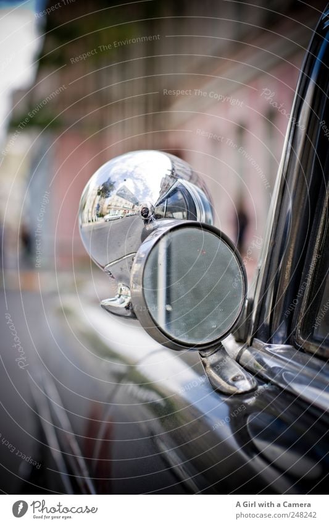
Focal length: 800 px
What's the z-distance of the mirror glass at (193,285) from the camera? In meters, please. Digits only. 0.736
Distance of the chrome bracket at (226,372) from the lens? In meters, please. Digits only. 0.802
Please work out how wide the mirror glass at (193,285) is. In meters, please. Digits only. 0.107
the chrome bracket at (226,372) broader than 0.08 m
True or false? false
